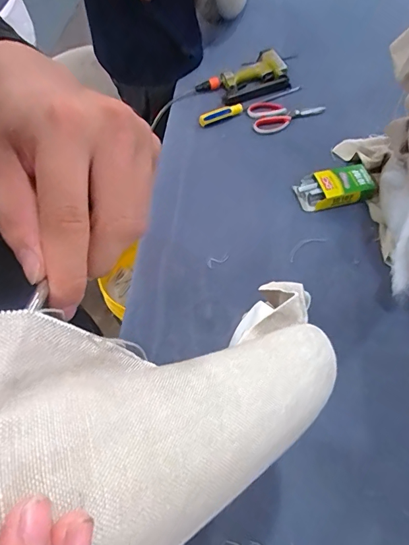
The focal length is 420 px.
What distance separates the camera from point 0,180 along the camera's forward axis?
0.204 m

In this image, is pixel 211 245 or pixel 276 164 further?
pixel 276 164

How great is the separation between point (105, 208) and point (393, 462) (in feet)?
2.006

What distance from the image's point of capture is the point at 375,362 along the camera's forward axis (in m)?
0.706

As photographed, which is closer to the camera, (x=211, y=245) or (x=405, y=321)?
(x=405, y=321)

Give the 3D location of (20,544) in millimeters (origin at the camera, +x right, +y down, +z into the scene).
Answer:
(-51, 75, 116)

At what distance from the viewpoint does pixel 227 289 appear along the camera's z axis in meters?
0.791

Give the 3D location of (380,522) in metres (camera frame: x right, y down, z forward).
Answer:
(0.243, 0.345, 0.580)

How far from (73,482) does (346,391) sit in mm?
617

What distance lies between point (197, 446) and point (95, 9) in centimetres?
108.6

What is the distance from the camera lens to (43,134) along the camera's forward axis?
0.188m

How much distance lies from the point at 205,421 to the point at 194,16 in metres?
1.221

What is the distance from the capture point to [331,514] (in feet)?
1.930

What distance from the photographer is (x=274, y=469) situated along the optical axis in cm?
61.5

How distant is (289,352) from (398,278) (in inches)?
20.08

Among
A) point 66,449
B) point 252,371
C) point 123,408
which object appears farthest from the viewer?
point 252,371

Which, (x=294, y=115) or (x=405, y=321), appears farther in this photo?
(x=294, y=115)

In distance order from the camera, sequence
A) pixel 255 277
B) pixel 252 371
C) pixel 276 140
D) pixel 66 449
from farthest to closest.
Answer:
1. pixel 276 140
2. pixel 255 277
3. pixel 252 371
4. pixel 66 449

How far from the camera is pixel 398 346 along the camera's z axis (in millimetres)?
710

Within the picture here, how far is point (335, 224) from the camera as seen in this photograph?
0.859 m

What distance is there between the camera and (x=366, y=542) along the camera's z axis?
570mm

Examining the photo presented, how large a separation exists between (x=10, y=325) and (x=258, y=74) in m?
1.143

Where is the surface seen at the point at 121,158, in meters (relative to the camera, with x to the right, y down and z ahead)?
(-0.040, -0.056, 0.204)
